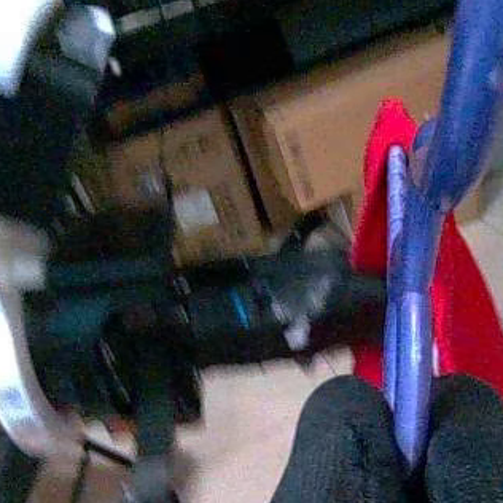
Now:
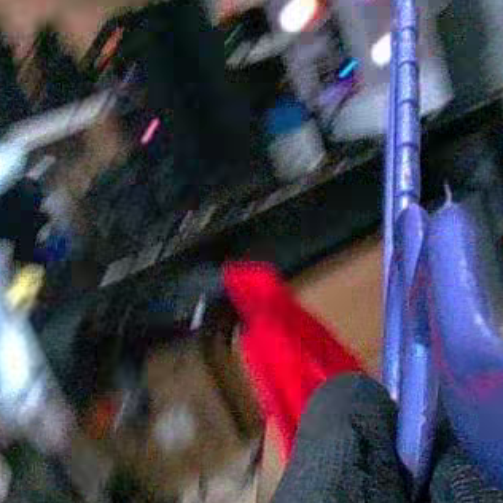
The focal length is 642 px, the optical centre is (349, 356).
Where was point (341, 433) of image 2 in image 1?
on the gripper
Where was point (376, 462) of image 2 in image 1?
on the gripper
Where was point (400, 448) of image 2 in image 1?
on the gripper
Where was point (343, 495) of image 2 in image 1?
on the gripper
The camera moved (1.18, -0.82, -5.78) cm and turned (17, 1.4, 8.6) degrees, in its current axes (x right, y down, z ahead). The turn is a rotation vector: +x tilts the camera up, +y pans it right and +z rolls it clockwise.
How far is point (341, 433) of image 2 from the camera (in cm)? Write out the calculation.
Match in image 1: it moves with the camera, so can't triangulate
Depth by eye ~ 7.4 cm
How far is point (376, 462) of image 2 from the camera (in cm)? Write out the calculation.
Match in image 1: it moves with the camera, so can't triangulate
Depth by eye ~ 7.1 cm
